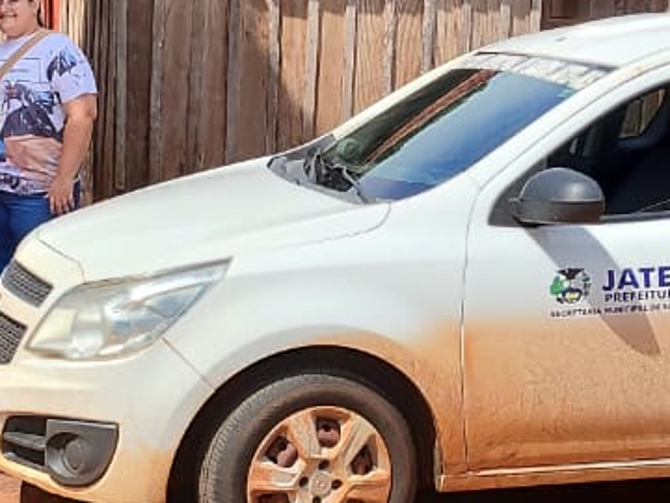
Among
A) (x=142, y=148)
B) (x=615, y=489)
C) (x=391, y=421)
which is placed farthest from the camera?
(x=142, y=148)

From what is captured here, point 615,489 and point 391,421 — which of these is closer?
point 391,421

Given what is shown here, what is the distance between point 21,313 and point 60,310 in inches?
9.5

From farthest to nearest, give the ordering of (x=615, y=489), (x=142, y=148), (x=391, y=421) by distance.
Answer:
(x=142, y=148) > (x=615, y=489) > (x=391, y=421)

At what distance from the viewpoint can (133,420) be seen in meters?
4.99

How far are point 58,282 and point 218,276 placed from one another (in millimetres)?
539

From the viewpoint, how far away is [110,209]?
19.0ft

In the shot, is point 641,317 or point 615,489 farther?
point 615,489

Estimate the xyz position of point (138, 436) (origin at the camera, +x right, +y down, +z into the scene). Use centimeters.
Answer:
(-55, 52, 499)

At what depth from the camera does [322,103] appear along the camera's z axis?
34.4ft

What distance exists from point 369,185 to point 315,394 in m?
0.81

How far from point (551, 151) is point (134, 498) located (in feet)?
5.17

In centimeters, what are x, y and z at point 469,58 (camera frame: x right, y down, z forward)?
(47, -68, 636)

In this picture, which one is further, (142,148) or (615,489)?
(142,148)

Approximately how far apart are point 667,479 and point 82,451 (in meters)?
2.40

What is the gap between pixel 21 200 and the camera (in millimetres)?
7208

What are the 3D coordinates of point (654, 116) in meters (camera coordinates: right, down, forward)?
(1.02, -0.43, 5.83)

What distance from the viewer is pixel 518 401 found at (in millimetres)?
5238

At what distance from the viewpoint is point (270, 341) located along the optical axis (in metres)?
4.97

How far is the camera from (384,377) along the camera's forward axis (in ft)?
16.9

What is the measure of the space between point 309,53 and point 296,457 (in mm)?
5590

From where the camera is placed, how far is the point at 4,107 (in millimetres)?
7094

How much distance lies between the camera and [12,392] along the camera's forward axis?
17.0 feet
